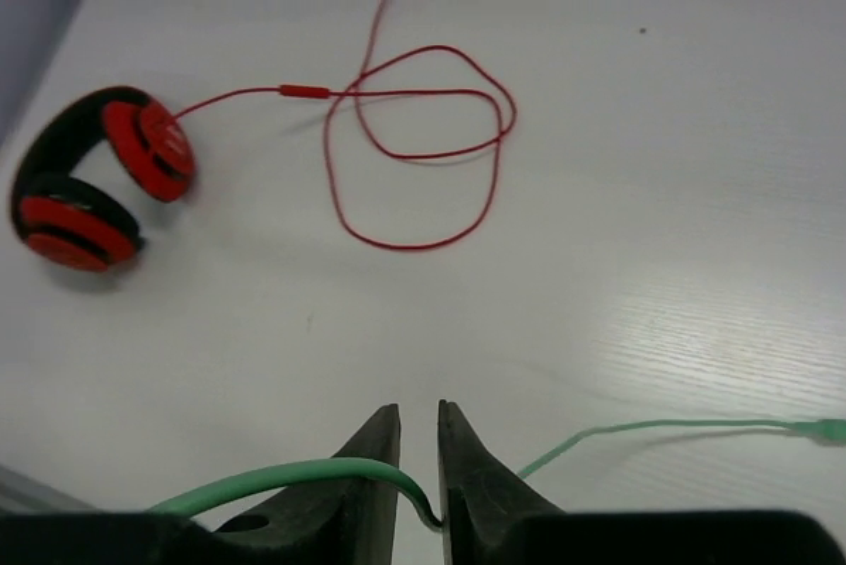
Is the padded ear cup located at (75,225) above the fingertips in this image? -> Yes.
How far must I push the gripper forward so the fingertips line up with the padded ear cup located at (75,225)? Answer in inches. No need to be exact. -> 11 inches forward.
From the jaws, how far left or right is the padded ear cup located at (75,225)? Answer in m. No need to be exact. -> Just about 0.28 metres left.
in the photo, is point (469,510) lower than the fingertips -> Yes.
